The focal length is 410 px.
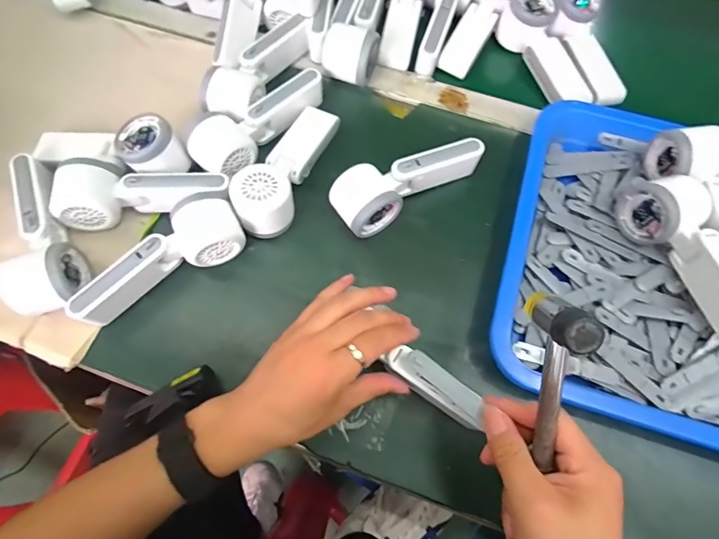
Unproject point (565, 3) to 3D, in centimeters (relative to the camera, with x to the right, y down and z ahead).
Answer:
(25.4, -32.9, 50.0)

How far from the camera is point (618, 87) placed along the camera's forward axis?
1.611 ft

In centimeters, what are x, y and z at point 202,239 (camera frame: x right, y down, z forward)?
(-14.5, -2.8, 37.6)

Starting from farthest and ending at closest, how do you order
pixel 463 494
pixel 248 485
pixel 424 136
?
pixel 248 485 > pixel 424 136 > pixel 463 494

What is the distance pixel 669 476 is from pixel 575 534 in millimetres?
187

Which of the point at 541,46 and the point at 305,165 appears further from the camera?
the point at 541,46

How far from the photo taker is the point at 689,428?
345 mm

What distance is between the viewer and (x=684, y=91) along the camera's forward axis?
1.238m

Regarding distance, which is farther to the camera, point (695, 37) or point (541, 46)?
point (695, 37)

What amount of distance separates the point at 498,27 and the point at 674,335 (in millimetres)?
423

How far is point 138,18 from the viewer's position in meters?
0.567

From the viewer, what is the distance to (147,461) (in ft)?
0.968

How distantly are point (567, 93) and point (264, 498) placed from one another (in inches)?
35.15

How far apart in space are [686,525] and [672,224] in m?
0.258

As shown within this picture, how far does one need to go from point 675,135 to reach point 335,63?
367 mm

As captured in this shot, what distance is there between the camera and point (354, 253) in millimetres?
414

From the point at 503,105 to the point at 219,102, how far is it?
335 mm

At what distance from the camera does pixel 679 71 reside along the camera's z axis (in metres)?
1.213

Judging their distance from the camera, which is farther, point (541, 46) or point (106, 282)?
point (541, 46)

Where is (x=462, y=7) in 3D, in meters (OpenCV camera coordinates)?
(0.134, -0.341, 0.528)

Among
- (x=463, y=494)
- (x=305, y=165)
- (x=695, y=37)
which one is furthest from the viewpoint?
(x=695, y=37)

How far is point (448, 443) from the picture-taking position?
356 millimetres

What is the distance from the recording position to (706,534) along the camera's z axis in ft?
1.111
